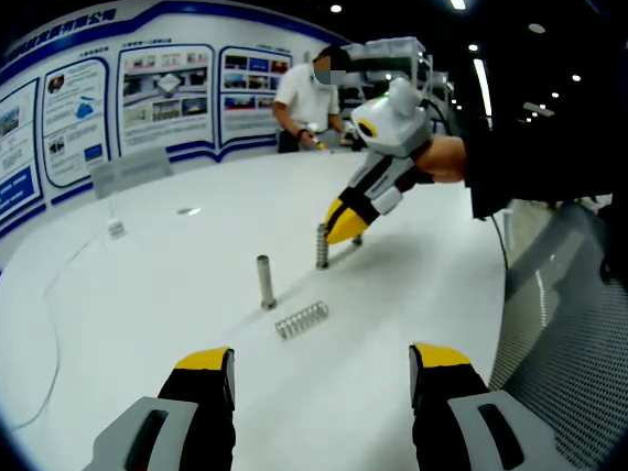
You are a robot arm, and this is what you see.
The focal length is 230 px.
Operator: Between the person near (305, 97) and pixel (336, 396), which is at greater depth?
Robot: The person near (305, 97)
Operator: please estimate depth for the spring near (301, 319)
Robot: 210 mm
Operator: Checking: how far is pixel (310, 310) from my camera right now?
Robot: 221 mm
Operator: Estimate the distance between the camera and pixel (199, 287).
Robot: 254 mm
Operator: How far into the scene is pixel (196, 153), counting from the camera?
Robot: 2006 mm
Operator: Find the depth of pixel (386, 354).
Robot: 178 mm
Operator: Could you estimate how far pixel (134, 281) is from the camera?
Robot: 251 mm
Operator: What's the depth to pixel (361, 226)?
Robot: 252 mm
